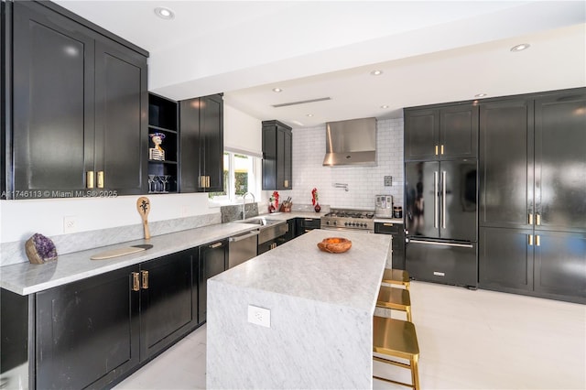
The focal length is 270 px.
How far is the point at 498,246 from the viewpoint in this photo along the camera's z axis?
371 centimetres

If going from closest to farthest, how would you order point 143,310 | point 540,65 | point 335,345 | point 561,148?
point 335,345
point 143,310
point 540,65
point 561,148

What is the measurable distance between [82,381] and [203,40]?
2.59 meters

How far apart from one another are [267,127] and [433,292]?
12.4 feet

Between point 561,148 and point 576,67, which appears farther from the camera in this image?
point 561,148

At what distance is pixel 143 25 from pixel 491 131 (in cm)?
427

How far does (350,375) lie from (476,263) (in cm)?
350

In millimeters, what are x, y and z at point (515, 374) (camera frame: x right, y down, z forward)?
(1775, 1432, 2121)

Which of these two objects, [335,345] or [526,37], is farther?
[526,37]

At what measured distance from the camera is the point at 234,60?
2064mm

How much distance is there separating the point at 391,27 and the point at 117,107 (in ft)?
7.10

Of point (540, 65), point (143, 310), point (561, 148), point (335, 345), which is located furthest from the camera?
point (561, 148)

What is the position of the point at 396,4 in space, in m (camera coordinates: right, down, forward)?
(0.62, -1.13, 1.58)

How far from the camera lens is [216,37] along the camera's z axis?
2145 mm

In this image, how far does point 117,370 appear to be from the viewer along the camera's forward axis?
75.4 inches

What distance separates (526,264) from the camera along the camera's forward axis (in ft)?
11.7

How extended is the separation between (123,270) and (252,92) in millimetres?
2495

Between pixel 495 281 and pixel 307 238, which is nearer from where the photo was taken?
pixel 307 238

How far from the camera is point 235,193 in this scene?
443 cm

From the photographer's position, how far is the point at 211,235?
286cm

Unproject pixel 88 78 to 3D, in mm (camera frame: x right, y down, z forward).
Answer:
(-1536, -876, 2000)

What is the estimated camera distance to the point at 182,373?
210 cm

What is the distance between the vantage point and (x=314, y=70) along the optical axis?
2.05 metres
